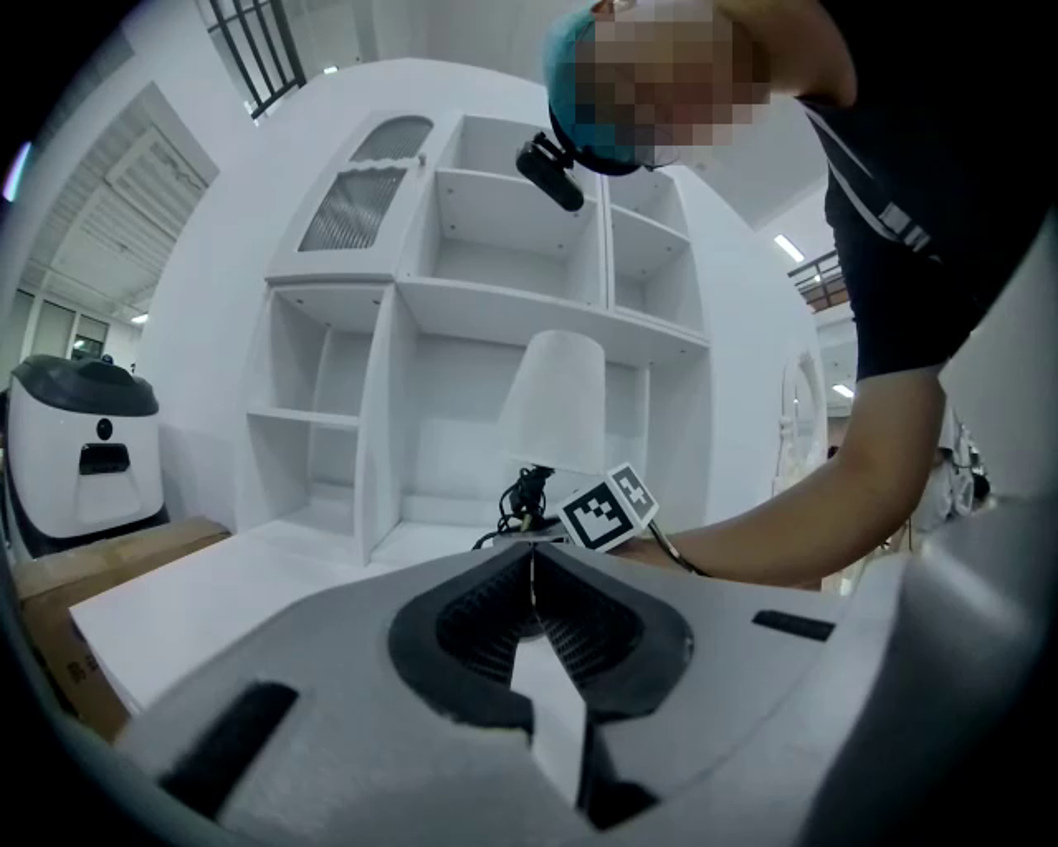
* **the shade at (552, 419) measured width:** 11.1 cm
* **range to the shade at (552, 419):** 26.0 cm
